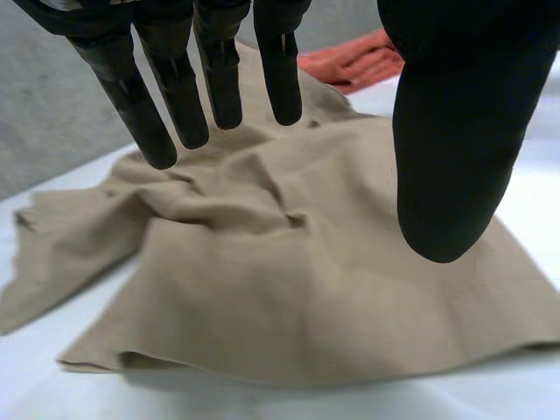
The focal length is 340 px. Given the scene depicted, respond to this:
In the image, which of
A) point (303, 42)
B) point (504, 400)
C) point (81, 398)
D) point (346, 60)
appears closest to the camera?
point (504, 400)

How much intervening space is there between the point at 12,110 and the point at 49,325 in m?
0.512

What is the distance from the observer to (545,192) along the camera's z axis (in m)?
0.266

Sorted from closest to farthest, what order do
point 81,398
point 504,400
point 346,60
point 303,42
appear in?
point 504,400, point 81,398, point 346,60, point 303,42

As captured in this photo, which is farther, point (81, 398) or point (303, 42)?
point (303, 42)

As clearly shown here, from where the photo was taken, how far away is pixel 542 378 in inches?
6.70

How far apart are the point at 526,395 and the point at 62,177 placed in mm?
731

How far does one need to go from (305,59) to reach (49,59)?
0.483m

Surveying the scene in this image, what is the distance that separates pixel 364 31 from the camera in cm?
131.2

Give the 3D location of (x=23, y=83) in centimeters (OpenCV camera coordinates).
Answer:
(-45.1, -22.7, 59.6)

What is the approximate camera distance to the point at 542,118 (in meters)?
0.335

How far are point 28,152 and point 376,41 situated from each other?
66.6cm

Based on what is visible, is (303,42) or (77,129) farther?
(303,42)

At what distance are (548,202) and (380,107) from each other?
0.952 ft

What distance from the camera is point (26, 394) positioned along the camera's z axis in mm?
211

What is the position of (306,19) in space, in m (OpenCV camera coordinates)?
(0.081, -0.607, 1.071)

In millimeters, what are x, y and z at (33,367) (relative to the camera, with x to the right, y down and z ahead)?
(-166, 104, 229)

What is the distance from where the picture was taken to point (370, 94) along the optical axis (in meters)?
0.579

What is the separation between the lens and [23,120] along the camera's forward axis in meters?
0.605

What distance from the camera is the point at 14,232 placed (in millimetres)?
434

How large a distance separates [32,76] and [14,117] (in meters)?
0.080

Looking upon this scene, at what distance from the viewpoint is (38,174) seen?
0.637 metres

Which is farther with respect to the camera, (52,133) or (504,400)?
(52,133)
